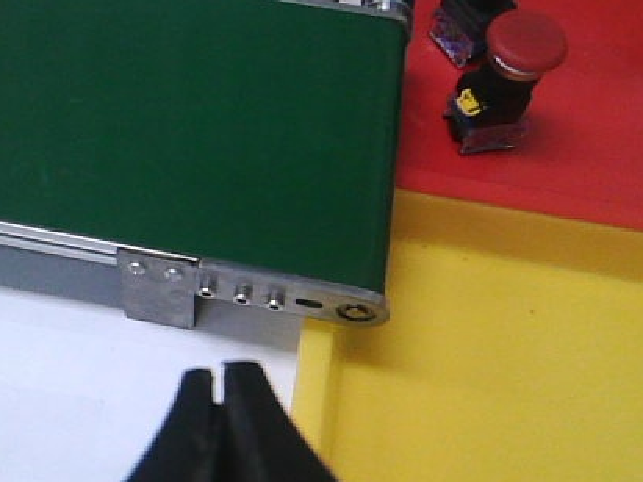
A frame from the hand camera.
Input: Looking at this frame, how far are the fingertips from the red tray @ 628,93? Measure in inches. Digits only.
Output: 16.9
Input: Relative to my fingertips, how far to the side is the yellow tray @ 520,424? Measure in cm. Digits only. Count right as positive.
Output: 13.5
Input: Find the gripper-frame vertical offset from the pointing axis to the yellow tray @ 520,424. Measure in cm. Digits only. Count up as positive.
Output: -14.3
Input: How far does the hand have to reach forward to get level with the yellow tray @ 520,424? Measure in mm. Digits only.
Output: 203
